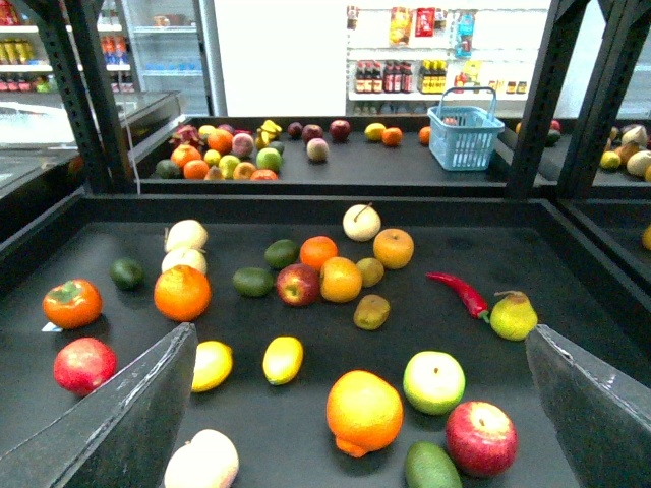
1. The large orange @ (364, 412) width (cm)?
I'd say 9.9 centimeters.
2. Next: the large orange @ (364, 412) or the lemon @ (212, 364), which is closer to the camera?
It's the large orange.
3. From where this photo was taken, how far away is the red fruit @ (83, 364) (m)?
It's roughly 0.563 meters from the lens.
